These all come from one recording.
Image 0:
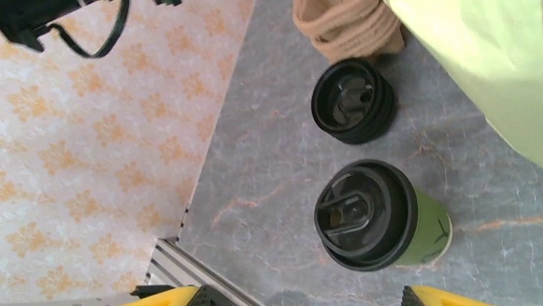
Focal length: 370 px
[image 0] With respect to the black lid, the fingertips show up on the left side of the frame.
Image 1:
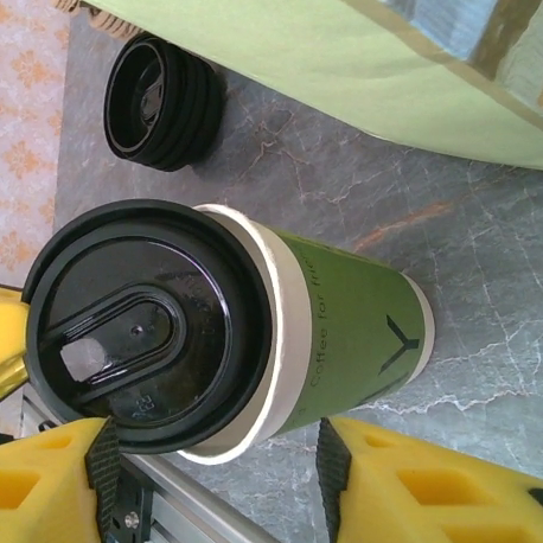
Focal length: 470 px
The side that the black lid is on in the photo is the left.
